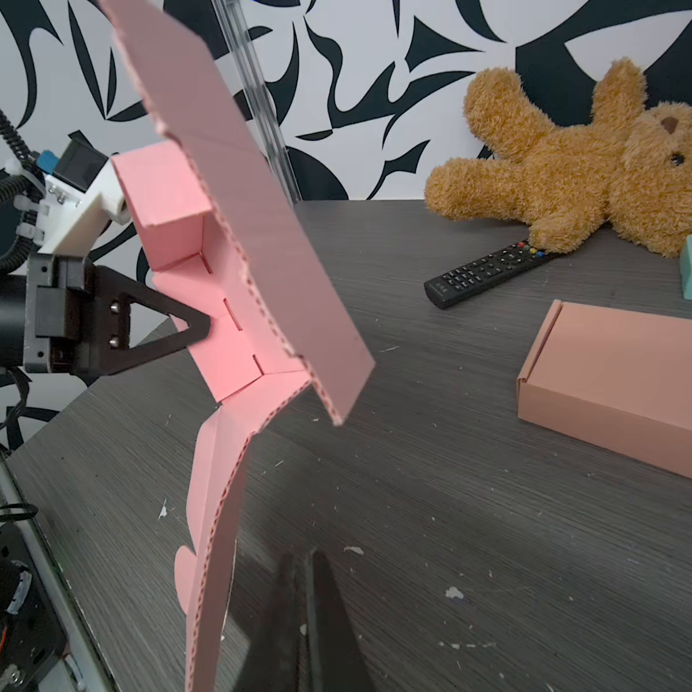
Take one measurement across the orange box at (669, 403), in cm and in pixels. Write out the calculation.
Physical size ≈ 11.0 cm
Edge pixels: (661, 467), (681, 319)
Size in the image = √((681 − 661)² + (467 − 319)²) = 149 px
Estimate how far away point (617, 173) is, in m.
0.413
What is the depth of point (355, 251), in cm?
63.3
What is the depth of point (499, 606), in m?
0.248
